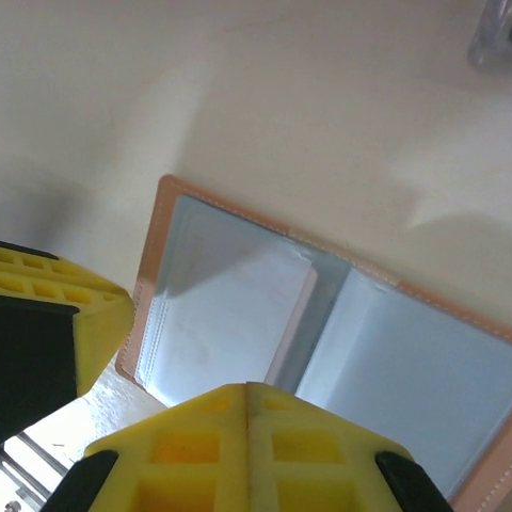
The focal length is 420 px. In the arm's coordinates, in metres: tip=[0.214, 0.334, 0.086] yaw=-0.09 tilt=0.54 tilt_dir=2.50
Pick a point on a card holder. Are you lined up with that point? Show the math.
Card holder: at (244, 299)
Where the gripper would land: (326, 321)
Offset right in the picture ~ -0.032 m
Offset up in the picture ~ 0.004 m
Picture right, in the arm's axes = (cos(yaw), sin(yaw)) = (cos(-0.09), sin(-0.09)) = (0.996, -0.090)
Picture up, in the arm's axes = (-sin(yaw), cos(yaw)) = (0.090, 0.996)
Move = offset right * picture right + offset up * picture up = -0.032 * (0.996, -0.090) + 0.004 * (0.090, 0.996) = (-0.032, 0.007) m
Target = tip + move = (0.214, 0.334) + (-0.032, 0.007) = (0.182, 0.341) m
Length of the move = sqrt((-0.032)**2 + 0.007**2) = 0.033 m
Lined up (within 0.02 m)? 0.033 >= 0.02, so no
